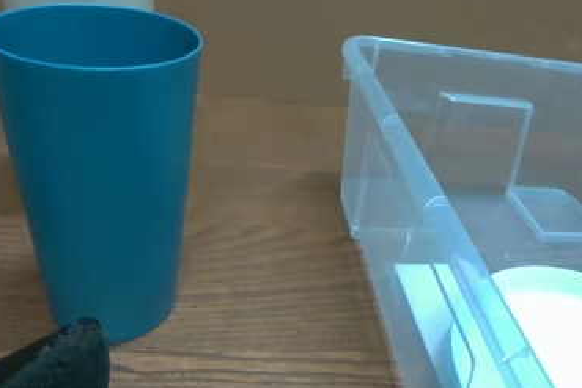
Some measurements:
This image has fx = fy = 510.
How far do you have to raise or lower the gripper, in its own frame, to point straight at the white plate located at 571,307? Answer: 165 mm down
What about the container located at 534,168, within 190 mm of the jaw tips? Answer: Nope
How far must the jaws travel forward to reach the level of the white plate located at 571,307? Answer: 196 mm
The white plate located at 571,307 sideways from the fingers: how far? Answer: 141 mm to the right
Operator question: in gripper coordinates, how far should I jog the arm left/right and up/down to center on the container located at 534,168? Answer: 168 mm to the right, 152 mm down
